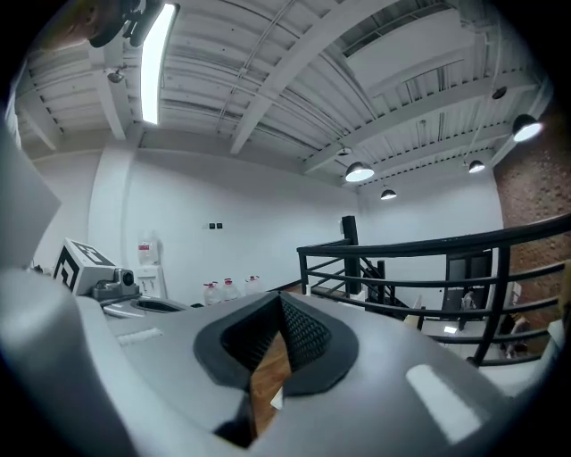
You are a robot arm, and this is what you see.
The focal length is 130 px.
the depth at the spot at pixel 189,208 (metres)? 1.836 m
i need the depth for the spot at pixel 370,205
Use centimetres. 486.2 cm
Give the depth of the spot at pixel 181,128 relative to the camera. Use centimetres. 163.3 cm
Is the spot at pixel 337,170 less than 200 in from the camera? yes
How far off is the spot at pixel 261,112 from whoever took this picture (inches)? 55.6 in
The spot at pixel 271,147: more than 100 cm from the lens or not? yes
